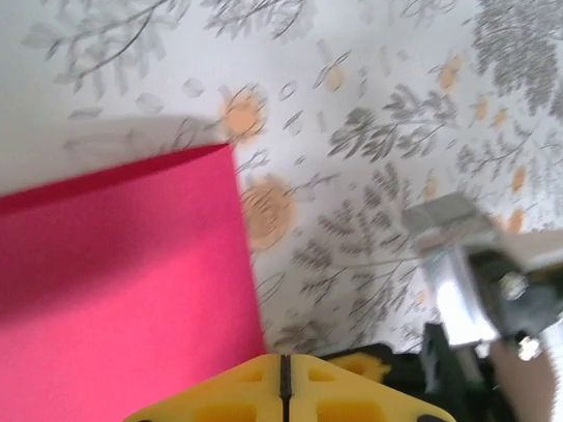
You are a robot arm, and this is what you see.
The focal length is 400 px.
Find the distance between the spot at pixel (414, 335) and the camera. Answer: About 25.3 centimeters
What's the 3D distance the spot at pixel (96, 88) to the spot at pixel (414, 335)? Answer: About 22.6 centimeters
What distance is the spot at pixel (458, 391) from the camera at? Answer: About 13.5 centimeters
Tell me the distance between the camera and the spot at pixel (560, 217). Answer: About 40.0 centimeters
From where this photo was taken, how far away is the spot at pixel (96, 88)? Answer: About 11.2 centimeters
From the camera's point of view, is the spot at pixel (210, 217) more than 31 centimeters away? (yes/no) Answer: No
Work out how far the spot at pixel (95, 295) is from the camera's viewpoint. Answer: About 11.2 centimeters
